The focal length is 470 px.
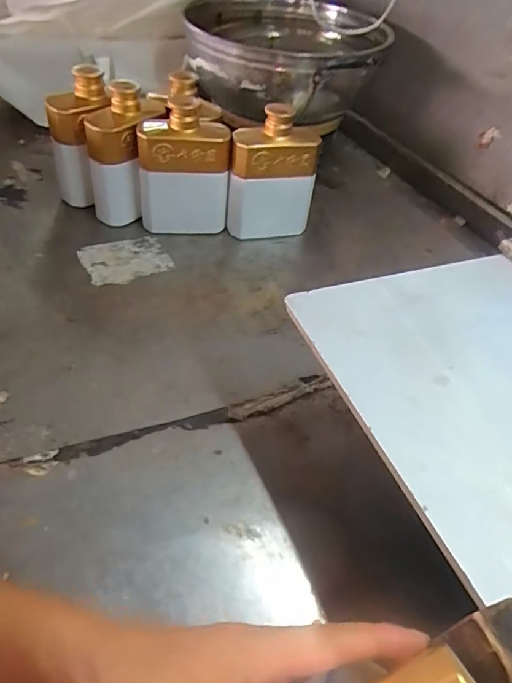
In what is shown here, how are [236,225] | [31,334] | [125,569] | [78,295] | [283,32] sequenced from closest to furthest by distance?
[125,569], [31,334], [78,295], [236,225], [283,32]

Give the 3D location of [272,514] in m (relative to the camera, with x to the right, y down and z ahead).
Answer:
(0.013, 0.139, 0.380)

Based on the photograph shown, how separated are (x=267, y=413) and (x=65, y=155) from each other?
46.4 centimetres

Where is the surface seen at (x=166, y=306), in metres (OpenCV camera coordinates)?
(-0.102, -0.040, 0.542)

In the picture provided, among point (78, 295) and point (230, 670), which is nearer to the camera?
point (230, 670)

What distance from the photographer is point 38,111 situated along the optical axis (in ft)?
2.818

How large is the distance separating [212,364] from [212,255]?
180 millimetres

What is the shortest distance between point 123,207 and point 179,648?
57.0 centimetres

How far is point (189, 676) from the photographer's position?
0.194 meters

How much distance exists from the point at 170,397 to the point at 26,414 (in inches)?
5.09

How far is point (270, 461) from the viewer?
0.419 m

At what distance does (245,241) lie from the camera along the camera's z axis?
65.1 centimetres

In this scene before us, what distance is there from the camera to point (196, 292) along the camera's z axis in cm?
56.3

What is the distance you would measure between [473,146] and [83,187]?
22.66 inches

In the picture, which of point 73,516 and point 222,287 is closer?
point 73,516

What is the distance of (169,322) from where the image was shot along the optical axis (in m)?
0.529

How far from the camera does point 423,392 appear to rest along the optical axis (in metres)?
0.332

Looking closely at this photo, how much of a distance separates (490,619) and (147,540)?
24.0 centimetres

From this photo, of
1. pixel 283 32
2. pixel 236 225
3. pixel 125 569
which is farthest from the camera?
pixel 283 32

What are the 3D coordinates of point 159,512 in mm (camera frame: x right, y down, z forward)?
(-76, 135, 375)

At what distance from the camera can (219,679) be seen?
19.5cm

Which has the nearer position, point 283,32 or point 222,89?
point 222,89

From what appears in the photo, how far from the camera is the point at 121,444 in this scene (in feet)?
1.375
